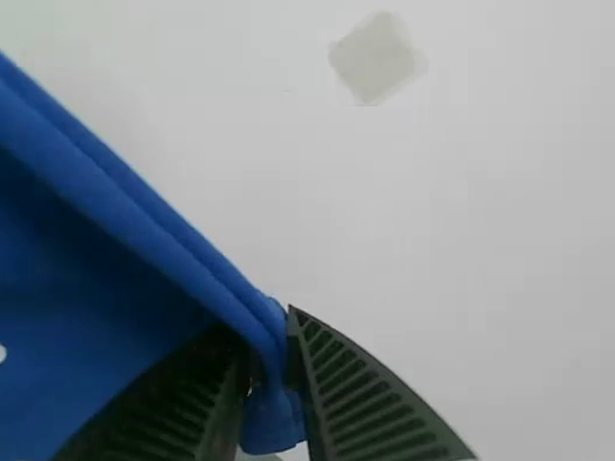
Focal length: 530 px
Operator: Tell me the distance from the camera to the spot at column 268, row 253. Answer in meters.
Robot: 0.460
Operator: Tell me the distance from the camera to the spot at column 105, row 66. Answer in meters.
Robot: 0.417
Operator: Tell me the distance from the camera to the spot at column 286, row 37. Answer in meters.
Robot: 0.424
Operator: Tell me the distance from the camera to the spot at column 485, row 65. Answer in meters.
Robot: 0.439
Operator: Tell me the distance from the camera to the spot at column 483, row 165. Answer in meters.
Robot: 0.457
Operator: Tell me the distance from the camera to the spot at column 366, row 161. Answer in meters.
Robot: 0.449
